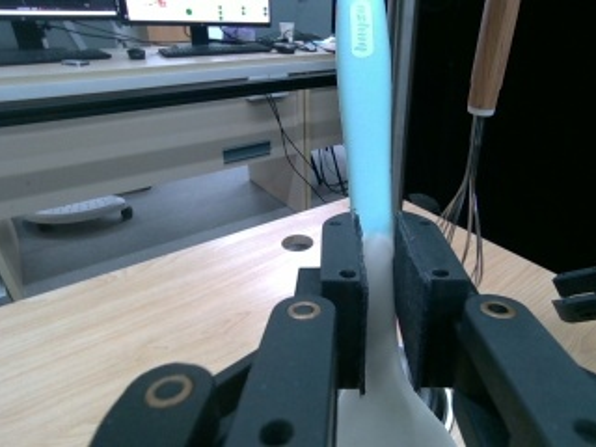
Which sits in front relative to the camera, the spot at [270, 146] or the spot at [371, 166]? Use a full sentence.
In this photo, of the spot at [270, 146] and the spot at [371, 166], the one closer to the camera is the spot at [371, 166].
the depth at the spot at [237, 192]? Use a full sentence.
Seen from the camera, the spot at [237, 192] lies at a depth of 6.9 feet.
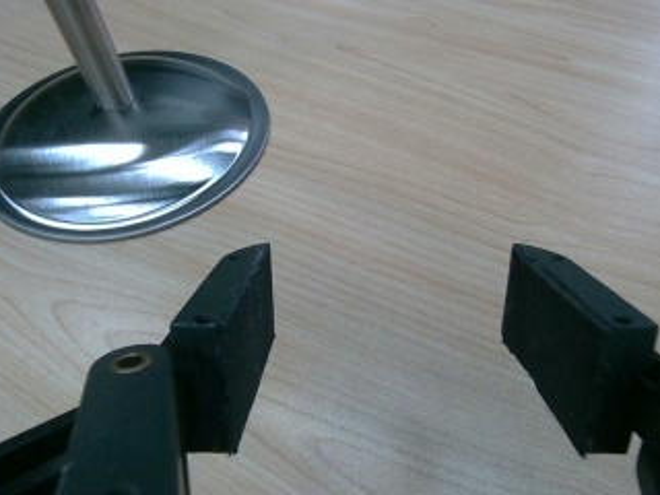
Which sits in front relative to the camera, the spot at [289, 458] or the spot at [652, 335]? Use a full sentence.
In this photo, of the spot at [289, 458] and the spot at [652, 335], the one closer to the camera is the spot at [652, 335].
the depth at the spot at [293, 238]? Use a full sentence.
Seen from the camera, the spot at [293, 238] lies at a depth of 0.7 feet.
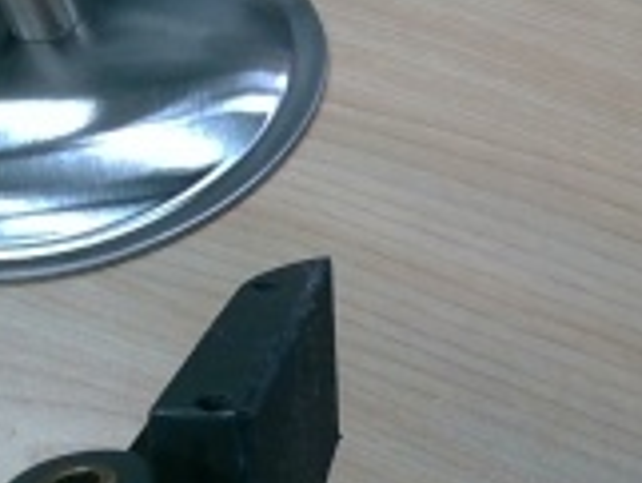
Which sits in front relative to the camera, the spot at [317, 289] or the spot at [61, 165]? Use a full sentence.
In this photo, of the spot at [317, 289] and the spot at [61, 165], the one closer to the camera is the spot at [317, 289].
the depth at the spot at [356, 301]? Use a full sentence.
Seen from the camera, the spot at [356, 301] lies at a depth of 0.7 feet.
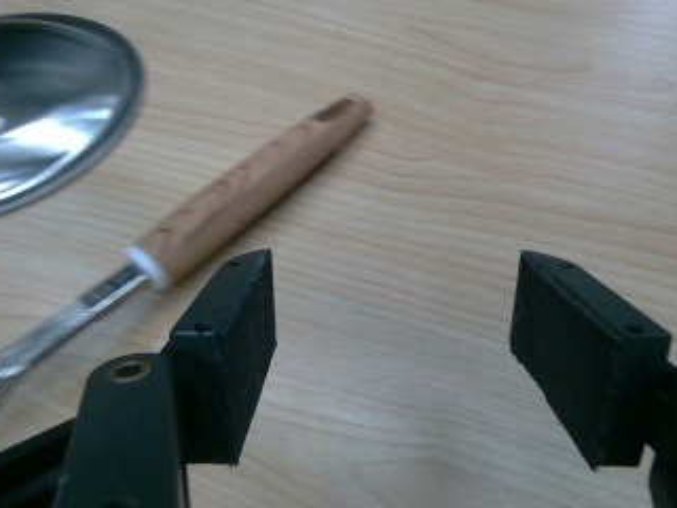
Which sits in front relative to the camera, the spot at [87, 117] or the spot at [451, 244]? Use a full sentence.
In this photo, of the spot at [87, 117] and the spot at [451, 244], the one closer to the camera is the spot at [451, 244].
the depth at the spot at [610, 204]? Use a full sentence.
Seen from the camera, the spot at [610, 204] lies at a depth of 0.6 feet.
